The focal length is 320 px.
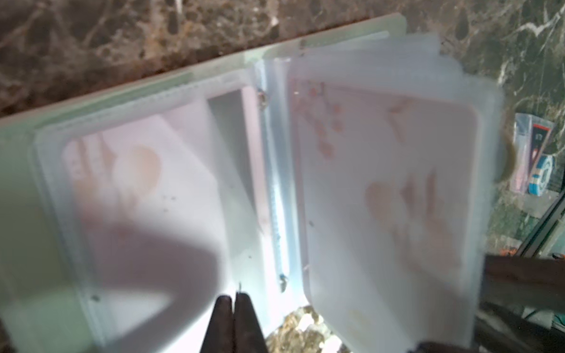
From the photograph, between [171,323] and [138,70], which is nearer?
[138,70]

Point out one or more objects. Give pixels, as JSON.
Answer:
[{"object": "cards", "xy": [389, 190]}]

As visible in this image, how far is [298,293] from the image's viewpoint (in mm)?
148

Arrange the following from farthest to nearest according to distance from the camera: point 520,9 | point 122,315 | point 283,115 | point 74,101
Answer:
point 520,9
point 283,115
point 122,315
point 74,101

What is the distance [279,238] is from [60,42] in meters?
0.095

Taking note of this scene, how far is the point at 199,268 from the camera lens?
10.3 cm

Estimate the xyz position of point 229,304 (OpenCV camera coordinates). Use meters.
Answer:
(-0.015, 0.032, 0.091)

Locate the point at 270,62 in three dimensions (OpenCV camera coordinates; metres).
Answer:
(-0.004, -0.035, 0.101)

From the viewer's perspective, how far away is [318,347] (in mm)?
176

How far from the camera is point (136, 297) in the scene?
0.090 meters

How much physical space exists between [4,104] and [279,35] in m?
0.082

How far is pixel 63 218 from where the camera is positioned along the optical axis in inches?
2.78

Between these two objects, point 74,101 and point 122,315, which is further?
point 122,315

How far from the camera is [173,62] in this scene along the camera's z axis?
83 mm

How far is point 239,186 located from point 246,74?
0.034 metres

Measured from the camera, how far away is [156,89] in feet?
0.257

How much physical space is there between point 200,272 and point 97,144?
51 mm

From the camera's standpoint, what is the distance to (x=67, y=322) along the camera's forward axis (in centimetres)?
7.9
